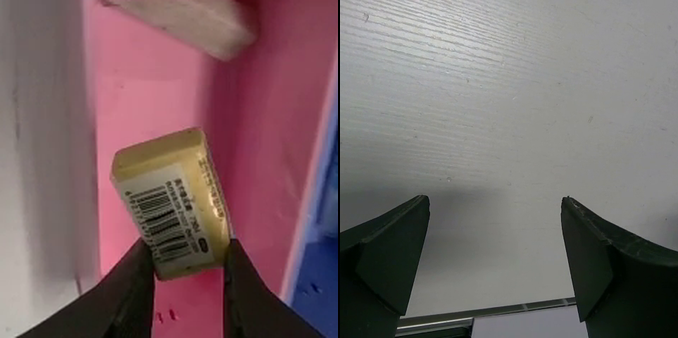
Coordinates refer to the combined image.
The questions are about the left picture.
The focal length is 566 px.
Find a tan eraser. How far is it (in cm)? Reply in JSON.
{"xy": [173, 205], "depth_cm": 13.1}
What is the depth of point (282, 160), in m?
0.21
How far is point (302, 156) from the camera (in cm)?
19.5
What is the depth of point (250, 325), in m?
0.09
